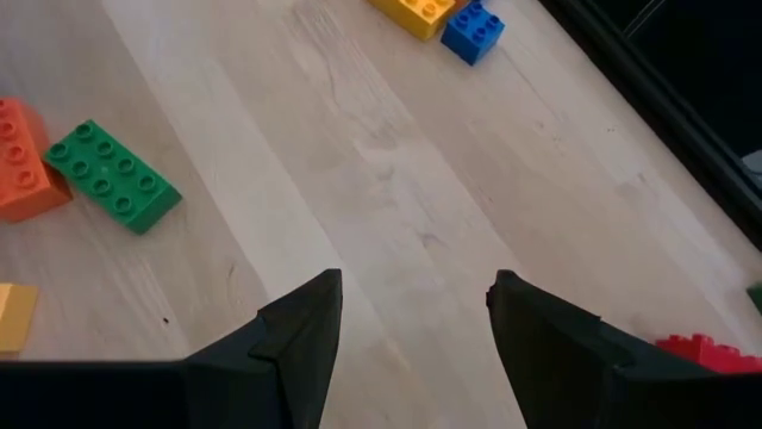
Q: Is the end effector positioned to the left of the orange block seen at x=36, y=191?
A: No.
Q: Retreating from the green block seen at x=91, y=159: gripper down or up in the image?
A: down
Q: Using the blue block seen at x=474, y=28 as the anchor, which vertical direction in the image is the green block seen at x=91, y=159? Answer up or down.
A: down
